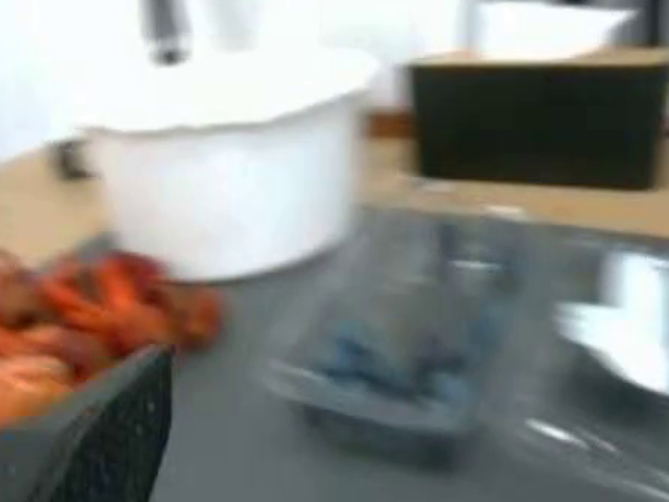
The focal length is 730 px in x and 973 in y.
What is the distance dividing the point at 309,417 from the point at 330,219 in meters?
0.19

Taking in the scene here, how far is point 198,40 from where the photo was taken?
3.328 ft

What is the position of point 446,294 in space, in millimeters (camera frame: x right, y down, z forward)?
(72, 22, 460)

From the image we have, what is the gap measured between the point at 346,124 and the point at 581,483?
0.28 m

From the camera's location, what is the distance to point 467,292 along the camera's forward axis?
0.46 meters

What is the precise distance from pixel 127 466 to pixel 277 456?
24.9cm

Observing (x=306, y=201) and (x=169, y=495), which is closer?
(x=169, y=495)

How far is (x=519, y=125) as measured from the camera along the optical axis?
2.010 ft

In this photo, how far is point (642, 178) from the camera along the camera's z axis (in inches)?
22.51

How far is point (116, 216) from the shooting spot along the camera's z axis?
543 millimetres

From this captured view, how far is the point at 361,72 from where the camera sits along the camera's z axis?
58.3 cm

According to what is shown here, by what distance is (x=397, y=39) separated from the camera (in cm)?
82.5

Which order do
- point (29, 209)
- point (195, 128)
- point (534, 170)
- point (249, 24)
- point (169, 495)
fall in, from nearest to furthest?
point (169, 495), point (195, 128), point (534, 170), point (29, 209), point (249, 24)

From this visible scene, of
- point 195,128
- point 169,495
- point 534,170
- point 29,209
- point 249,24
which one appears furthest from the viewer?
point 249,24

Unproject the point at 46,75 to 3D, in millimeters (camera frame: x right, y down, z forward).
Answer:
(-439, -200, 1197)

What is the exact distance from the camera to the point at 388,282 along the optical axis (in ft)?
1.60

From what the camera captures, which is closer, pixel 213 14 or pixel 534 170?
pixel 534 170

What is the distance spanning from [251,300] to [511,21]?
32.1cm

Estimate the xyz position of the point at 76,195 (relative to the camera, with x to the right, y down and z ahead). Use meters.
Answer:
(-0.259, -0.039, 0.776)

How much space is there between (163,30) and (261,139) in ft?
1.29

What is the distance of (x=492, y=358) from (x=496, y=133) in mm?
267

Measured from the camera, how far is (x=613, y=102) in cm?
56.6

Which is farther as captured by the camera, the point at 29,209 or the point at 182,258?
the point at 29,209
